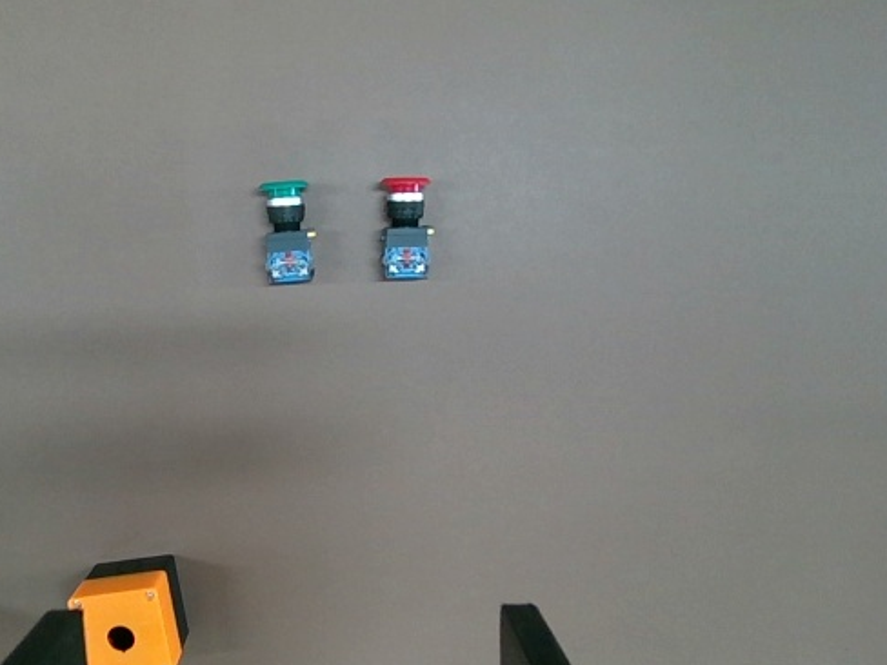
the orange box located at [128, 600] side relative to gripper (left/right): Left
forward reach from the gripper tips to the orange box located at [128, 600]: 38.1 cm
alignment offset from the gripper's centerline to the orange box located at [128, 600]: 15.6 cm left; 17.6 cm down
